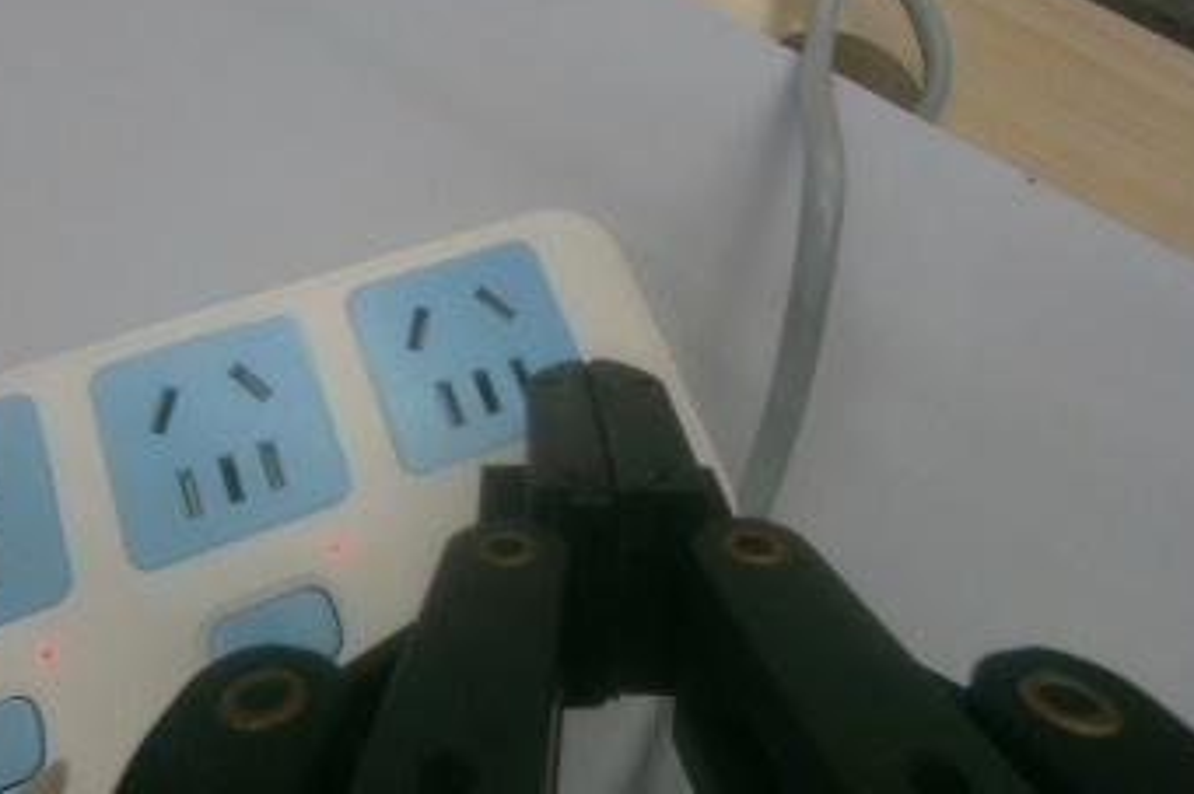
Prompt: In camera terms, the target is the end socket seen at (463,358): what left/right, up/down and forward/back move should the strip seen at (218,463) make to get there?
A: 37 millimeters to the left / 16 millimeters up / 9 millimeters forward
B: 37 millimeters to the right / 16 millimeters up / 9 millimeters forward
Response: B

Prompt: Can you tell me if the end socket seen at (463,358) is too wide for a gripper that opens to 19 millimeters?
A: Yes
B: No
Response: A

